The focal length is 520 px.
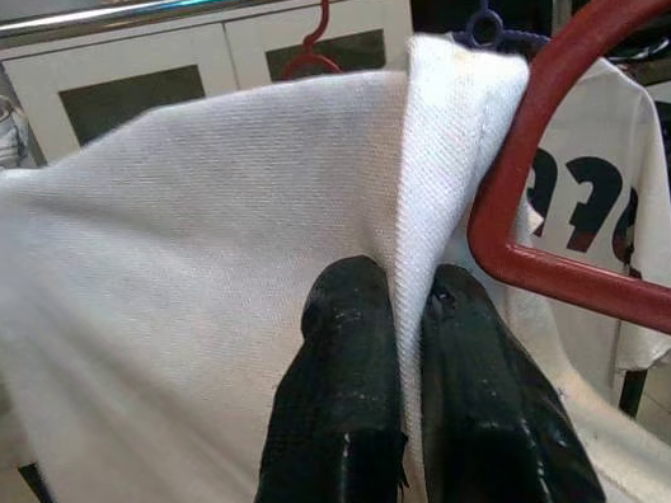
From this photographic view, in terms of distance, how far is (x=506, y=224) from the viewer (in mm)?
87

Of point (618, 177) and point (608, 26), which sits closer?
point (608, 26)

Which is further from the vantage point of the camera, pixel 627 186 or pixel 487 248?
pixel 627 186

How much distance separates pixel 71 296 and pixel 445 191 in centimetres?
11.5

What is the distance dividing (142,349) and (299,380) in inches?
3.45

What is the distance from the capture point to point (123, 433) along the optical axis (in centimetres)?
16.7

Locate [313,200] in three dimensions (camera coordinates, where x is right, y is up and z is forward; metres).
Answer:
(-0.004, 0.010, 0.105)

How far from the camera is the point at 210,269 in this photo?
125 millimetres

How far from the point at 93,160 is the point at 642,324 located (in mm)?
124

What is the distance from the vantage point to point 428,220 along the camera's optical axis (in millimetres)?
80

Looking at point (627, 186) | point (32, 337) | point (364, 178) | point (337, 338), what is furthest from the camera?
point (627, 186)

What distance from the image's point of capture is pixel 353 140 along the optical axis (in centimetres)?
9.5

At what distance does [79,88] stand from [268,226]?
2.973ft

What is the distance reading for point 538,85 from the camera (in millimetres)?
84

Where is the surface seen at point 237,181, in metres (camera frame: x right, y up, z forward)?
(-0.021, 0.015, 0.109)

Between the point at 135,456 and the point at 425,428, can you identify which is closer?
the point at 425,428

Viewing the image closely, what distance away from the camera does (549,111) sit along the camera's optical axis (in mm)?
85

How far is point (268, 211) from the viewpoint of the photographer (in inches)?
4.34

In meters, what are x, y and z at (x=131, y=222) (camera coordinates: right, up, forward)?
(-0.050, 0.007, 0.127)

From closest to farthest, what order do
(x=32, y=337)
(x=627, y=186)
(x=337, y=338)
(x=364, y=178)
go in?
(x=337, y=338)
(x=364, y=178)
(x=32, y=337)
(x=627, y=186)

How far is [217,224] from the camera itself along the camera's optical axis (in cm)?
11.7

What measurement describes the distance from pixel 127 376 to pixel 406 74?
4.55 inches

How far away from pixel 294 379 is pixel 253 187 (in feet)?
0.170
